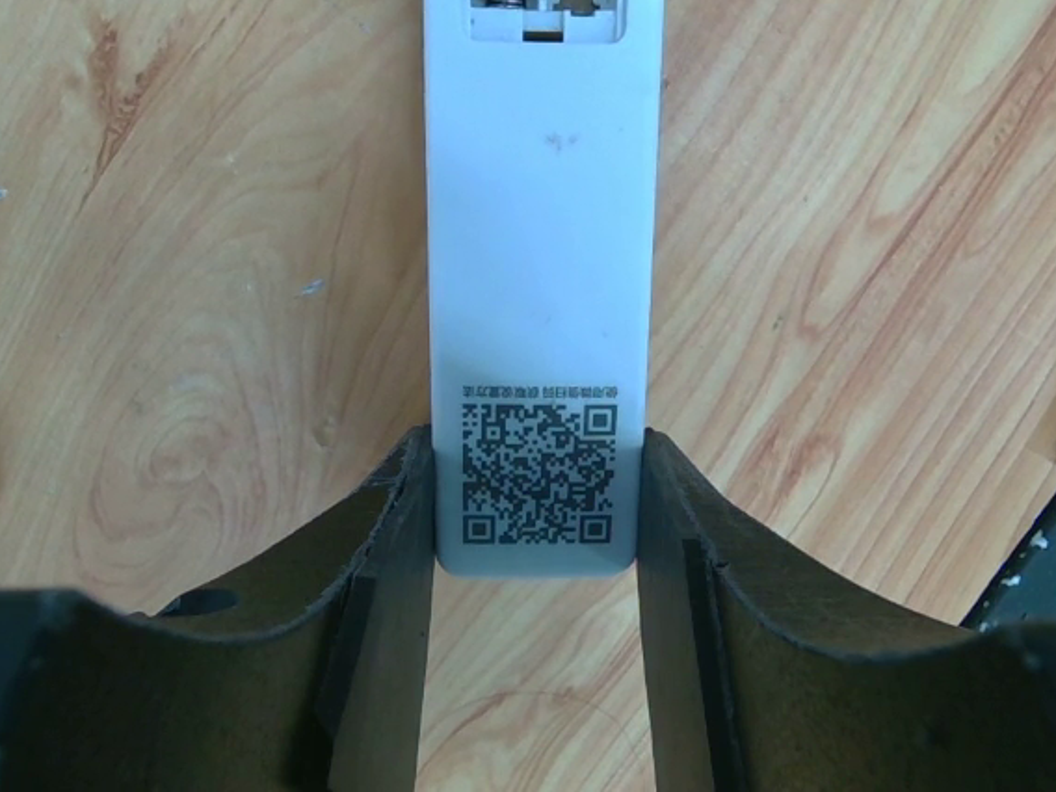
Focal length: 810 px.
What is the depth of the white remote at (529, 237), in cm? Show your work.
Physical size ≈ 3.4 cm
Opposite edges: (428, 237), (651, 237)
Apparent size = 651 - 428 = 223 px
Distance from the camera = focal length * physical size / apparent size = 810 * 3.4 / 223 = 12.3 cm
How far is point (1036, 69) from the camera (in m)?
0.153
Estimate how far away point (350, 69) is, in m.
0.135
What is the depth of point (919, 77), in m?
0.150
